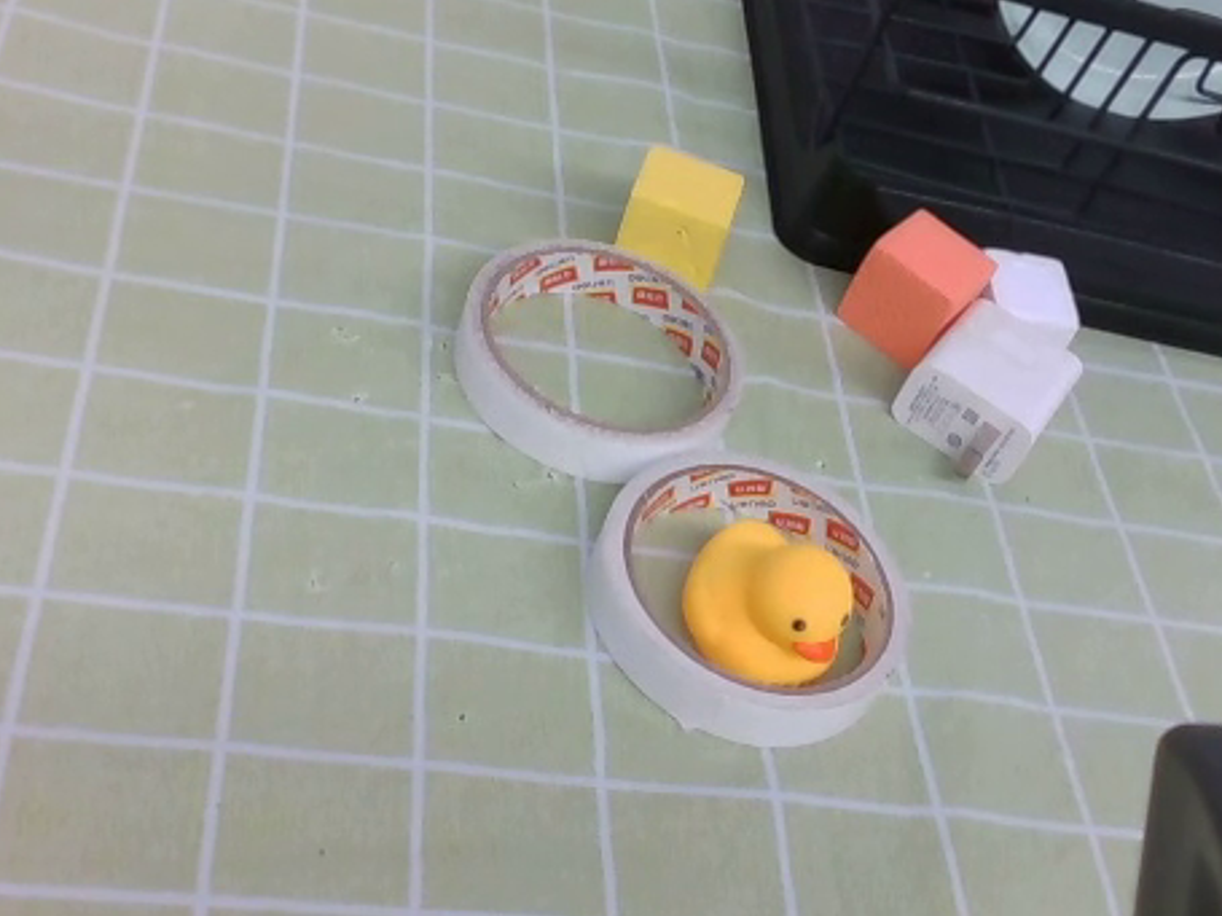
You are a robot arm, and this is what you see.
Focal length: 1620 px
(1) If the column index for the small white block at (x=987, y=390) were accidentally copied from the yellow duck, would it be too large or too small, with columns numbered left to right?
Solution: too small
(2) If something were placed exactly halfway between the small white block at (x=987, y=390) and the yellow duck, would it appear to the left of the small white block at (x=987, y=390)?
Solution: yes
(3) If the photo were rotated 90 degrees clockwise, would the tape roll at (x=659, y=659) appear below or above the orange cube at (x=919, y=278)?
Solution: above
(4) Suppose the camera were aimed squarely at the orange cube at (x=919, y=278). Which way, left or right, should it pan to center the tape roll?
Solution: left
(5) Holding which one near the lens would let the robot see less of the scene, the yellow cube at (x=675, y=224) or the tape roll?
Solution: the tape roll
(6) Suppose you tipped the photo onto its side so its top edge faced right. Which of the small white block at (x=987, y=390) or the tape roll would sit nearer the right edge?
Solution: the small white block
